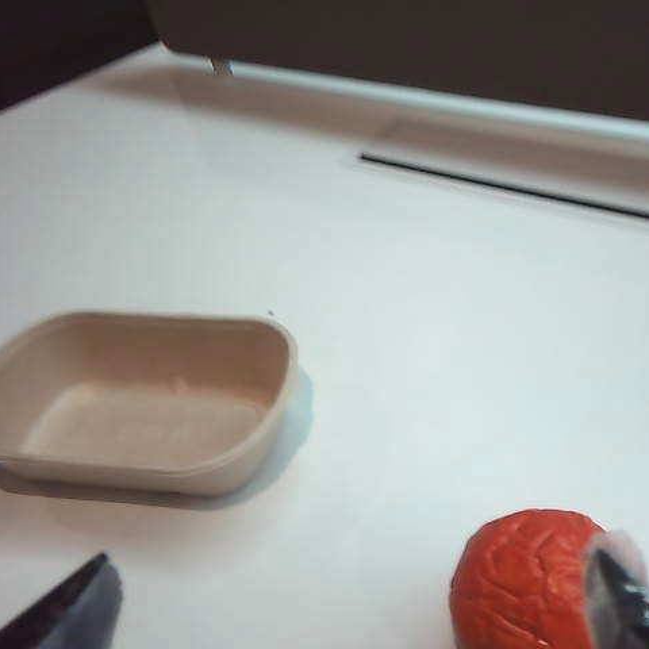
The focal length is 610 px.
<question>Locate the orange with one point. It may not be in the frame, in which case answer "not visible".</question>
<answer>(529, 582)</answer>
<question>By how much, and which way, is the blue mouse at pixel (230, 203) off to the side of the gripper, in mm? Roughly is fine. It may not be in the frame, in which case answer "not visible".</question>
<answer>not visible</answer>
